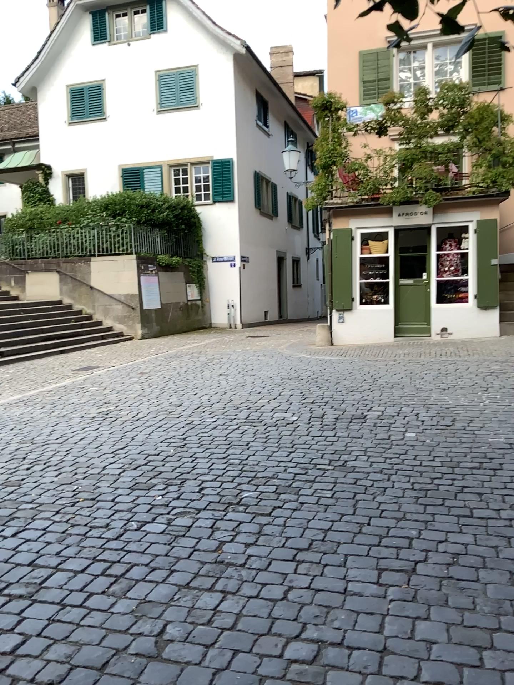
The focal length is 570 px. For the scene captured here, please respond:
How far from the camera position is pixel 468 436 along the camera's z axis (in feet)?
16.1

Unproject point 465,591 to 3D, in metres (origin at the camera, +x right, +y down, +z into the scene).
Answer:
(0.95, 1.15, 2.61)

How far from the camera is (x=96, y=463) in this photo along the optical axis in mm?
4695

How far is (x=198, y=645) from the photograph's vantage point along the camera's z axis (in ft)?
7.66

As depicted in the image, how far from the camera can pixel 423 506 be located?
356cm

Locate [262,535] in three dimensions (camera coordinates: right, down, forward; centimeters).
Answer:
(2, 113, 329)

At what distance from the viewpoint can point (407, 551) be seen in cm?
300

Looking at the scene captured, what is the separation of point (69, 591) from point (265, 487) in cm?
158

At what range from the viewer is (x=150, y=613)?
2.57 m

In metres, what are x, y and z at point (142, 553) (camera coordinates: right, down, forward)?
(-0.64, 1.18, 3.13)

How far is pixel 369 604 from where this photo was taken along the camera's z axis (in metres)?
2.55

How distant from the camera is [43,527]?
3555mm

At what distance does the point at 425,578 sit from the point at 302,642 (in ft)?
2.49

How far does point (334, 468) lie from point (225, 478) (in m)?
0.84

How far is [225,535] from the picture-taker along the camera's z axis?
3.31 meters
